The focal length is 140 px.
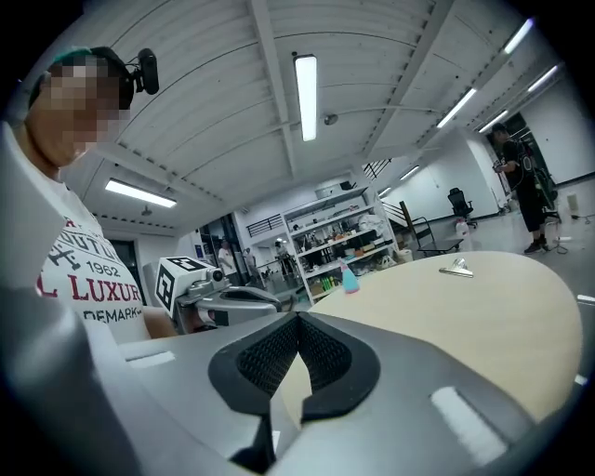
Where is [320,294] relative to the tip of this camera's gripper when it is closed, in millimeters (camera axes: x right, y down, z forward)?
(421, 1002, 2425)

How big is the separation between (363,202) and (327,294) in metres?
2.181

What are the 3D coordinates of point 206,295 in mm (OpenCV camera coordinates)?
(-127, 79, 168)

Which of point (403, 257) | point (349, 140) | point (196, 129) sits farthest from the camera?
point (349, 140)

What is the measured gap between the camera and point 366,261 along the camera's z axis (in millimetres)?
2851

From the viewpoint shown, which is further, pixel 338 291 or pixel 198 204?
pixel 198 204

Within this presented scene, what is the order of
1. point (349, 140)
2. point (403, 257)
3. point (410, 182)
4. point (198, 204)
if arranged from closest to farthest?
point (403, 257)
point (349, 140)
point (198, 204)
point (410, 182)

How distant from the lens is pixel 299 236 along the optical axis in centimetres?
288.2

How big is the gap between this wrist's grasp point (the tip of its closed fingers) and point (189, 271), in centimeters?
17.4

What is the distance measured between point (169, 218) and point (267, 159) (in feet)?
9.312

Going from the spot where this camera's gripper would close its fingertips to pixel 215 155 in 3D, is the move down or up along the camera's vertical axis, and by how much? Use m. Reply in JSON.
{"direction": "up", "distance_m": 1.297}

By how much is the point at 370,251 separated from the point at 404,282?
2112mm

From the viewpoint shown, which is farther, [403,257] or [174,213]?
[174,213]

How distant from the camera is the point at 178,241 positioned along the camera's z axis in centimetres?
343.4

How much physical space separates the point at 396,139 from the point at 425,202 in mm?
2996

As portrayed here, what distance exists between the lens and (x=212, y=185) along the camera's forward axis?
244.6 cm

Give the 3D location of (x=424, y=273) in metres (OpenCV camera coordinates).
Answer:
(0.604, 0.169, 0.529)

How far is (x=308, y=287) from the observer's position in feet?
8.222

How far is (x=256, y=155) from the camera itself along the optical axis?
2164mm

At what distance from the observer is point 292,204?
13.851ft

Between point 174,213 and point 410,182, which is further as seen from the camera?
point 410,182

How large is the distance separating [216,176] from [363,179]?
3.136m

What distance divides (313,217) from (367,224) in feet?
3.786

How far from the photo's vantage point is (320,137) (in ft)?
7.181

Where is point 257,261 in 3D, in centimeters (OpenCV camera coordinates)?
(-138.9, 78.4, 458.7)

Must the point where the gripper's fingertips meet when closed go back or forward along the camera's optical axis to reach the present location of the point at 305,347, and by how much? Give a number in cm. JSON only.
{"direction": "back", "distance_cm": 1.9}

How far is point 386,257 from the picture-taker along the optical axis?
2.387 metres
